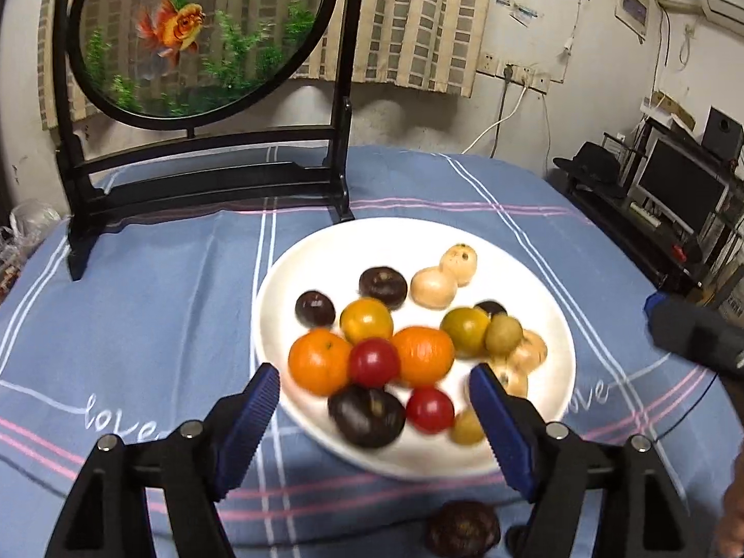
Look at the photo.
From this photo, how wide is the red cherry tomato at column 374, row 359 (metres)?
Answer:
0.029m.
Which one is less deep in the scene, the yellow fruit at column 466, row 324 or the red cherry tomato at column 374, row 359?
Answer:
The red cherry tomato.
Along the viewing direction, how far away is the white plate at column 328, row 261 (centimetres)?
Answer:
28.4cm.
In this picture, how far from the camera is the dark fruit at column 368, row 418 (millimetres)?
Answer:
162mm.
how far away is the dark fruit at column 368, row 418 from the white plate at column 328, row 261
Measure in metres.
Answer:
0.158m.
